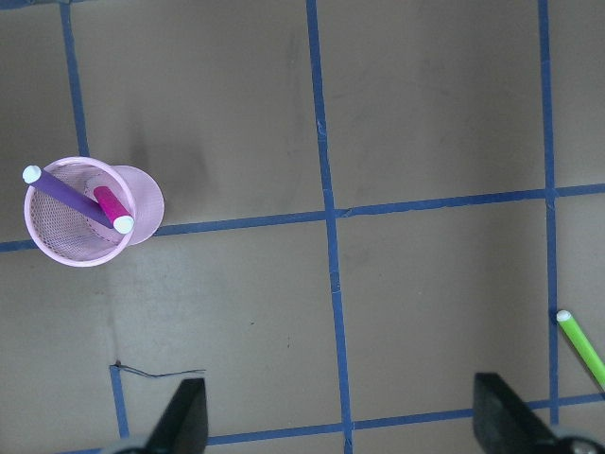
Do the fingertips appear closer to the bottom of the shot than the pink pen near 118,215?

yes

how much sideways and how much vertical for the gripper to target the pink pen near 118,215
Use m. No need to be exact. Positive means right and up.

[-0.16, 0.05]

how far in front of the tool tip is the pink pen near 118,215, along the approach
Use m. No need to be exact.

0.20

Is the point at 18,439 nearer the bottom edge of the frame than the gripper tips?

yes

